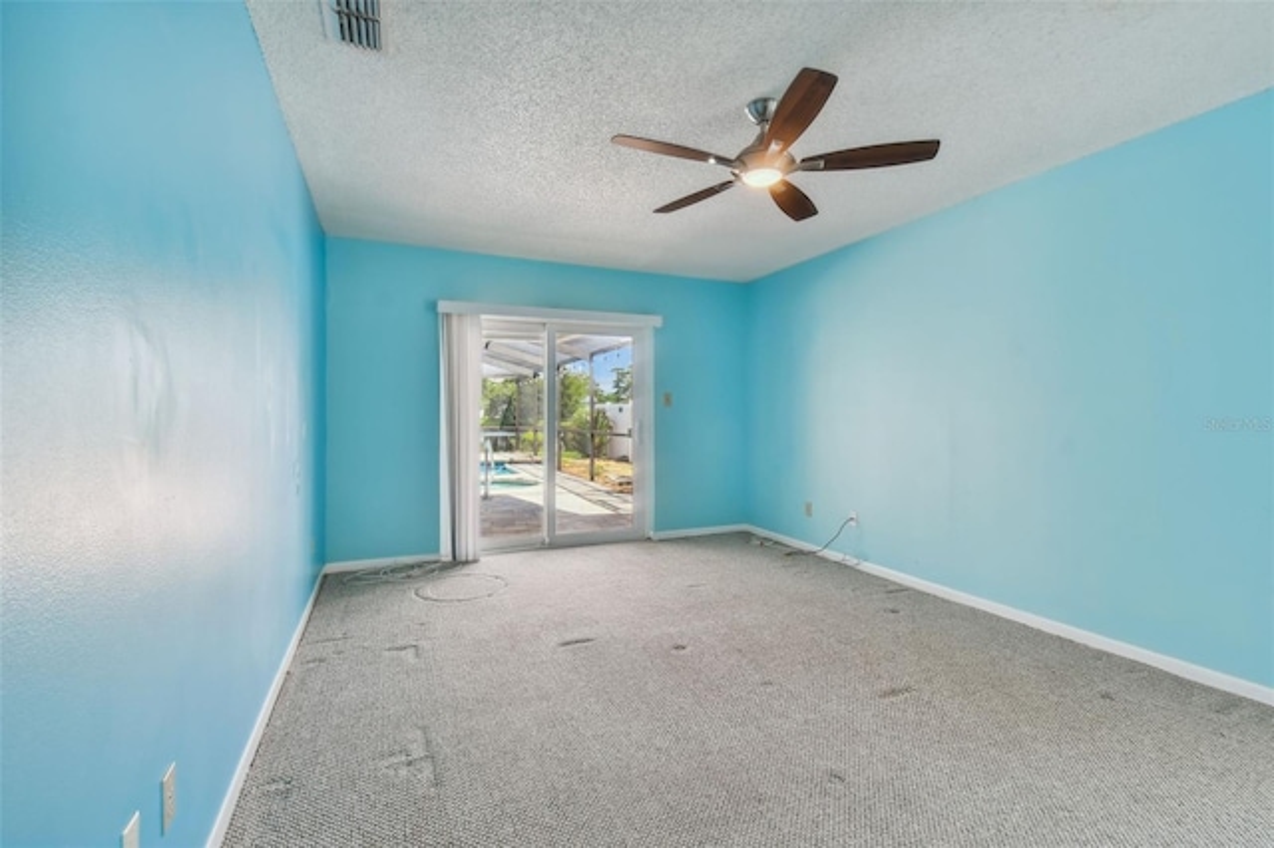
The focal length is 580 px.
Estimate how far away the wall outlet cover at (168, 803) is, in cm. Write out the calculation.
Endpoints: (168, 766), (167, 833)
Physical span: about 14.4 cm
Span in pixels = sqrt((168 - 167)^2 + (833 - 766)^2) = 67 px
Depth = focal length * physical span / span in pixels = 580 * 14.4 / 67 = 124.7 cm
